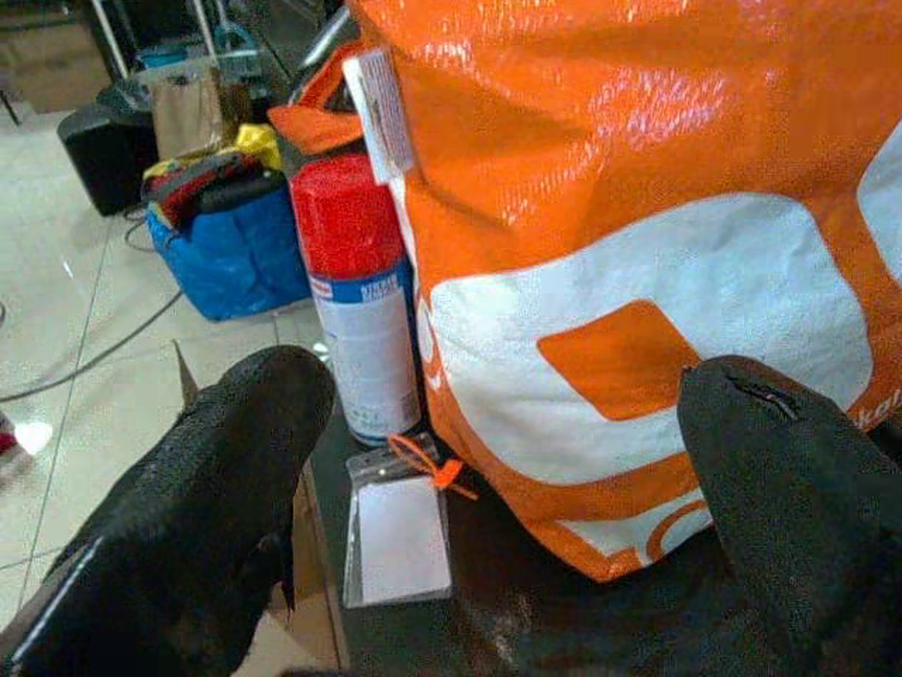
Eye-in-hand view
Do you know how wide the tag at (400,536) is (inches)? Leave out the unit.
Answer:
2.5
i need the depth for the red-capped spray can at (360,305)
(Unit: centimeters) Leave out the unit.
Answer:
33.8
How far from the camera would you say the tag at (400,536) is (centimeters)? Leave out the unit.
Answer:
36.7
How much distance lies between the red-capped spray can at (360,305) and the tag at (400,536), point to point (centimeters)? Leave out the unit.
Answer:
15.1
